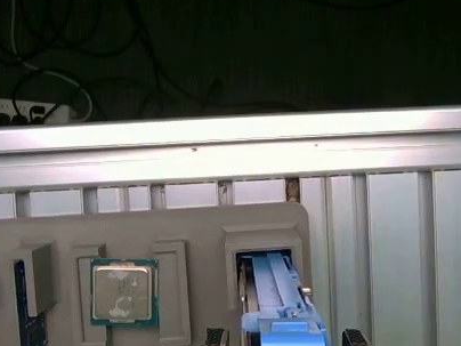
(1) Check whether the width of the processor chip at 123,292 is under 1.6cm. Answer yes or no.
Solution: No
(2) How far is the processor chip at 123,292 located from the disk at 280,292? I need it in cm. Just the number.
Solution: 12.3
